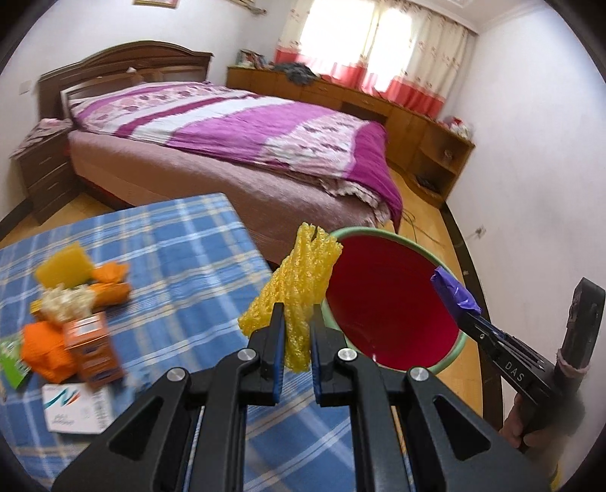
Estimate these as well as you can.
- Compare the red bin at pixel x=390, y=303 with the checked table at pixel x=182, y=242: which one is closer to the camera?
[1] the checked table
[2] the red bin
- 1
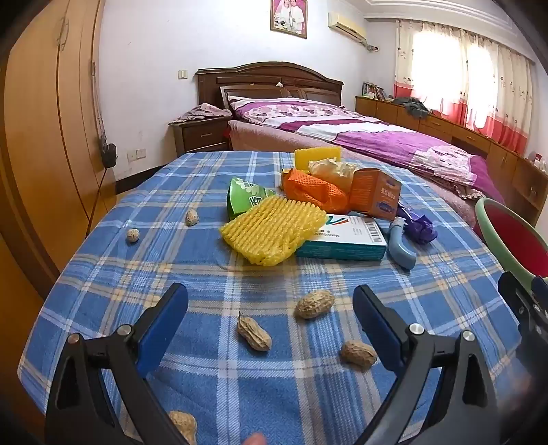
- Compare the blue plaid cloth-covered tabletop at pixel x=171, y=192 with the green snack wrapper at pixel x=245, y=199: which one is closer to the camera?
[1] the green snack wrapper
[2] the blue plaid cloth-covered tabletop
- 1
